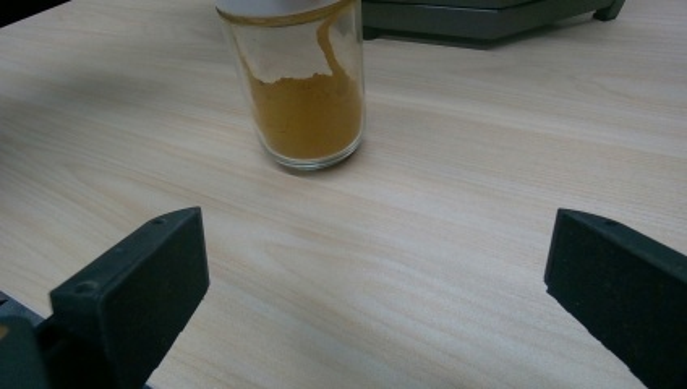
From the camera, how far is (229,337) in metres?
0.12

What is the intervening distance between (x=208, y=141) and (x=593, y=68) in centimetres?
25.6

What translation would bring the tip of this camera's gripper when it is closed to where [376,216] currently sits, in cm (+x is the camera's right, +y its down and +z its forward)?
(0.6, 0.3, 4.6)

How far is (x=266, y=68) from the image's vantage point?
5.43 inches

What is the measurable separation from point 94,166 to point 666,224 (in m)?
0.28

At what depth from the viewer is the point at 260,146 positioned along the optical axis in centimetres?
20.1

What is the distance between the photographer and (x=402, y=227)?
15.3cm

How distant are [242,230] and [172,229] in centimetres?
8.4

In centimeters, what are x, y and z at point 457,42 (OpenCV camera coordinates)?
(9.1, -12.0, 27.8)

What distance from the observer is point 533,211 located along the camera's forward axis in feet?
0.51

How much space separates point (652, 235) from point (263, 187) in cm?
17.0

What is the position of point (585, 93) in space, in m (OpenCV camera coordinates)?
(0.150, -0.062, 0.216)

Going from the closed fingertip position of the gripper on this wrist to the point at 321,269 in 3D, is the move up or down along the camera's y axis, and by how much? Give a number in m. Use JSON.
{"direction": "down", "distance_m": 0.024}

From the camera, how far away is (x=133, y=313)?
0.06 m

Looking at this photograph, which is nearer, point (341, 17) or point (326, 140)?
point (341, 17)

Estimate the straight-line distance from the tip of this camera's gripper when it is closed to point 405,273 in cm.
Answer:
3.8

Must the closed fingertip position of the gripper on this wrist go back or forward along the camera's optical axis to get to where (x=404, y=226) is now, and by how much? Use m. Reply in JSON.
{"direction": "forward", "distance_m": 0.041}

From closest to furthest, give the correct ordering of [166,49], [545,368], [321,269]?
[545,368] < [321,269] < [166,49]

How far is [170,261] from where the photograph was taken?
0.07m

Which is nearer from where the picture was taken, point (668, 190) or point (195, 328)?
point (195, 328)

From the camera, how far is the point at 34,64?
30.9 cm

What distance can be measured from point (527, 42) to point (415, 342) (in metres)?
0.25

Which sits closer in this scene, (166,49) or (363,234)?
(363,234)

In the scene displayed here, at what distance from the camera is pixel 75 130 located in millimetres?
228

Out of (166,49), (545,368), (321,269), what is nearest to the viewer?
(545,368)

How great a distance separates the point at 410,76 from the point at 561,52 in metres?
0.11

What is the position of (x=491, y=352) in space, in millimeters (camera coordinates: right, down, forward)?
(49, 52, 114)
